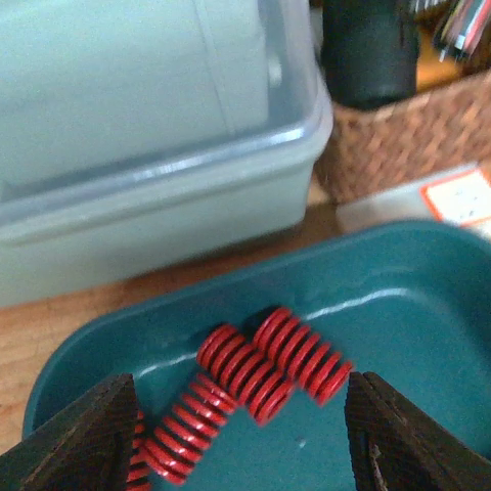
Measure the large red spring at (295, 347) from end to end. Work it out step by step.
Real size: about 5.3 cm
Opposite edges: (264, 320), (340, 388)
Size in pixels = sqrt((340 - 264)^2 + (388 - 320)^2) = 102 px
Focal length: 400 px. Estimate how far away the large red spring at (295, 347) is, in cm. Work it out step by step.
Depth = focal length * real size / size in pixels = 400 * 5.3 / 102 = 20.8 cm
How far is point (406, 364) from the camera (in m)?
0.227
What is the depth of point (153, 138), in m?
0.170
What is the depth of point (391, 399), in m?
0.074
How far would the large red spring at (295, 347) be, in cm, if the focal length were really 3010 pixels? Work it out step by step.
Depth = focal length * real size / size in pixels = 3010 * 5.3 / 102 = 156.4 cm
